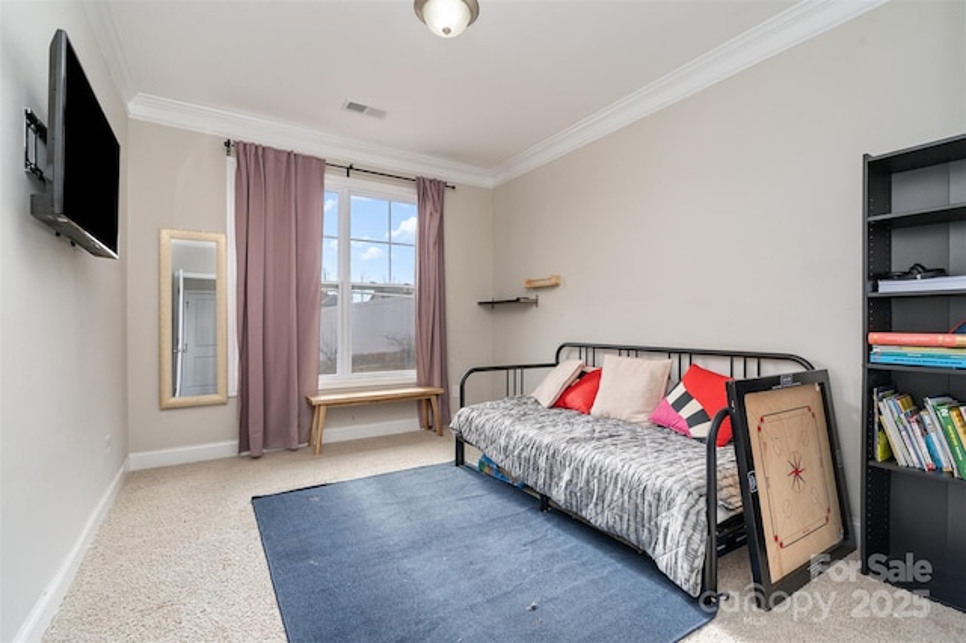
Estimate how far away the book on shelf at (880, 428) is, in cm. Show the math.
Endpoints: (883, 387), (886, 461)
Actual size ≈ 30.0 cm
Size in the image = √((886 - 883)² + (461 - 387)²) = 74 px
Focal length ≈ 450 px
Distance = focal length · actual size / size in the image = 450 · 30.0 / 74 = 182.4 cm
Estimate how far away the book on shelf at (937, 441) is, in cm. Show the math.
Endpoints: (937, 397), (943, 471)
Actual size ≈ 27.5 cm
Size in the image = √((943 - 937)² + (471 - 397)²) = 74 px
Distance = focal length · actual size / size in the image = 450 · 27.5 / 74 = 167.2 cm
